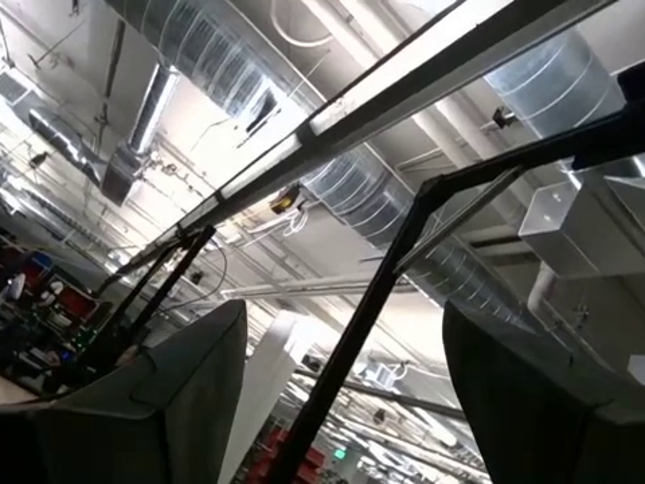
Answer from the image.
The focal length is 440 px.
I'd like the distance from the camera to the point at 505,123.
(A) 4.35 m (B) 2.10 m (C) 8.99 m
B
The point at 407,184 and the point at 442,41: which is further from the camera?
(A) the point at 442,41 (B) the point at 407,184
B
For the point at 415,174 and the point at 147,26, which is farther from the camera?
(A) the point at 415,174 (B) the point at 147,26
A
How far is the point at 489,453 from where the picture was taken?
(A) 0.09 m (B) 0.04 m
A
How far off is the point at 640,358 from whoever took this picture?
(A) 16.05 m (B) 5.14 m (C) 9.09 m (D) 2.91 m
D
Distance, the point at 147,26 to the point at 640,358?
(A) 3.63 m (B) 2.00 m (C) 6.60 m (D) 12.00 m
A
